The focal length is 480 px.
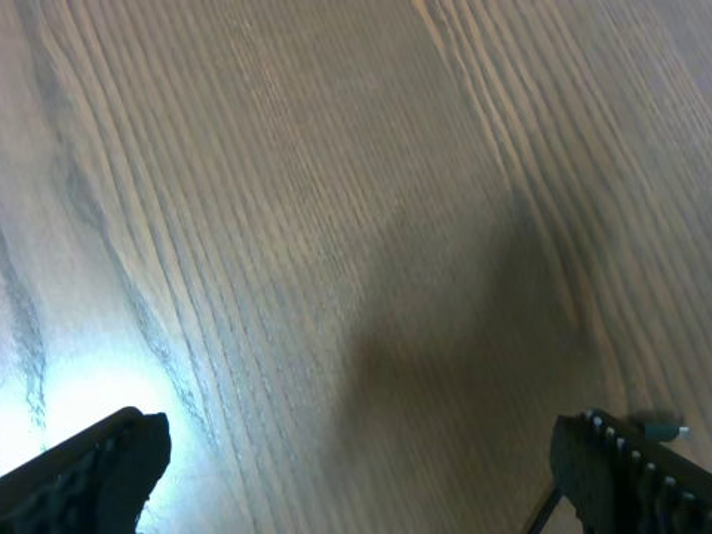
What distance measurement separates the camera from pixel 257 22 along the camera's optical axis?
25.2 centimetres

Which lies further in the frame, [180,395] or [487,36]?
[487,36]

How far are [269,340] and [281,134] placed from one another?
0.337ft

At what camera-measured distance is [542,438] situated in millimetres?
235

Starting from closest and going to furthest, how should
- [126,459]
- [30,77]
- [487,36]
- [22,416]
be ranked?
[126,459], [22,416], [30,77], [487,36]

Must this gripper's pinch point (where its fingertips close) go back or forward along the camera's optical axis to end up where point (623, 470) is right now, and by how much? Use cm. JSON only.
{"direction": "back", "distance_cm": 1.8}

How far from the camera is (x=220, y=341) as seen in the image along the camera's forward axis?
8.79 inches

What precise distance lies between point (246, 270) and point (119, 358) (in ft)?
0.224

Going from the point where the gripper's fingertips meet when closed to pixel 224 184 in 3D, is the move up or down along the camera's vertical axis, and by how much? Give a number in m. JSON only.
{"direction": "up", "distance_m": 0.074}

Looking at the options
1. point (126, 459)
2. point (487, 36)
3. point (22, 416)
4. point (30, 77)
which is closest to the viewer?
point (126, 459)

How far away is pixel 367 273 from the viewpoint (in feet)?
0.779

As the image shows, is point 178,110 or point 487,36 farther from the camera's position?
point 487,36

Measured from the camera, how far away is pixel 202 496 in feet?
0.694

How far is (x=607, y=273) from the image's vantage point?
255mm

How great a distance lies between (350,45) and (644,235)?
19.1 centimetres

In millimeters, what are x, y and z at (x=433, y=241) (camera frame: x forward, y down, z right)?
(245, -13, 40)

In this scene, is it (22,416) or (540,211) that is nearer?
(22,416)

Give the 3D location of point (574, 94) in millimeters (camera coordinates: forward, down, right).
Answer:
(271, -99, 125)

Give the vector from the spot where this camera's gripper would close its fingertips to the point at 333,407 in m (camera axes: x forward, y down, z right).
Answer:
(0.130, 0.031, -0.011)

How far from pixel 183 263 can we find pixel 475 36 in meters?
0.200

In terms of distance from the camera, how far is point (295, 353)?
0.227 metres

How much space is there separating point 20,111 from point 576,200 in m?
0.283

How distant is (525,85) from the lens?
0.878 ft

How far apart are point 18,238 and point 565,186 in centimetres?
27.3

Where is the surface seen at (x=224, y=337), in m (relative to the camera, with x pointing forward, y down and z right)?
(0.224, 0.033, -0.061)

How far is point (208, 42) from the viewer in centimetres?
24.7

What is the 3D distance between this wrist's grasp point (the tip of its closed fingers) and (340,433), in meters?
0.135
